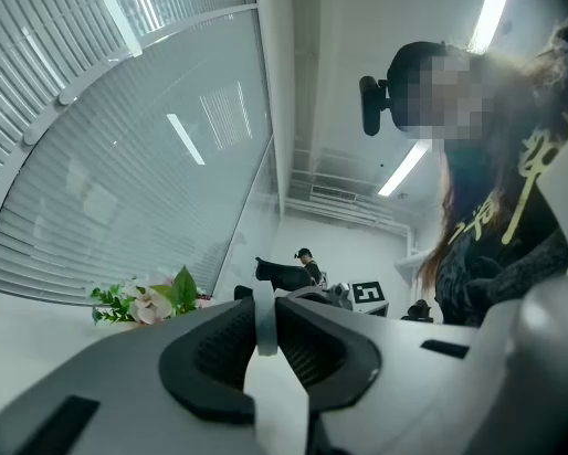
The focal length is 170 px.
Between the tape measure at pixel <264, 316> and the surface at <166, 311>, how much farther out is the latter in millimetres? Format: JSON
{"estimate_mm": 76}
What's farther from the viewpoint: the surface at <393, 252> or the surface at <175, 268>? Format: JSON
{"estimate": "surface at <393, 252>"}
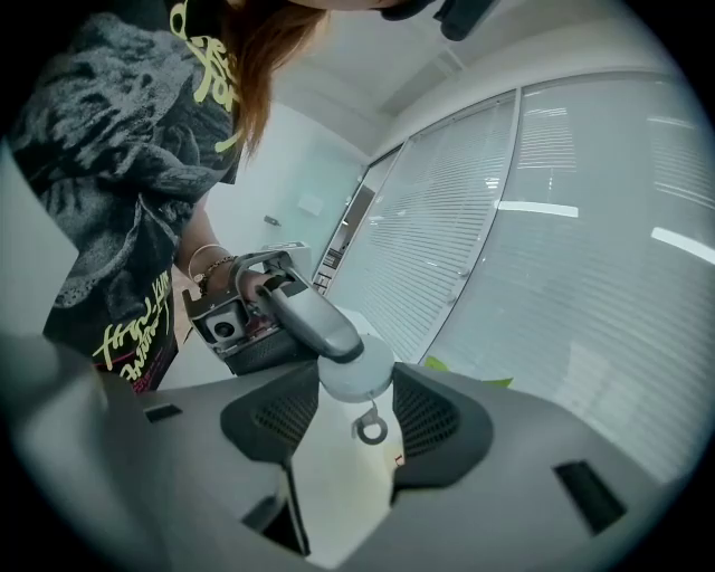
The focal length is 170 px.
Between the round white tape measure case at pixel <355, 378> and the surface at <359, 143>, how much farther out is the latter in millimetres? Format: JSON
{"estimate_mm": 1629}
What's farther from the viewpoint: the surface at <355, 320> or the surface at <348, 334>? Format: JSON
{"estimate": "surface at <355, 320>"}
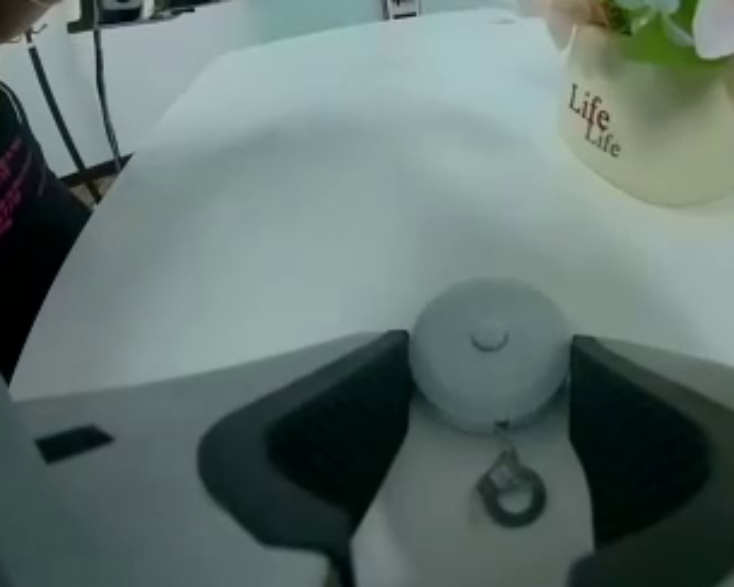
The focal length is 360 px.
What's farther from the viewpoint: the surface at <431, 15> or the small round white tape measure at pixel <487, 354>? Format: JSON
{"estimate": "surface at <431, 15>"}
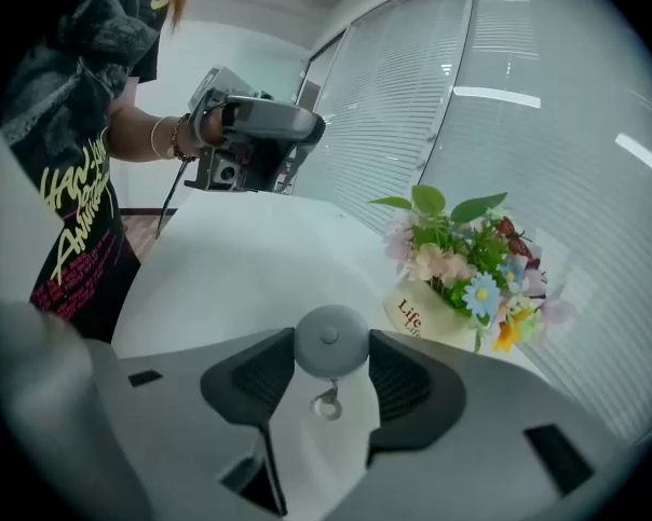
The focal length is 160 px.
What's farther from the viewpoint: the surface at <405, 244> or the small round grey tape measure at pixel <331, 342>? Format: JSON
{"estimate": "surface at <405, 244>"}
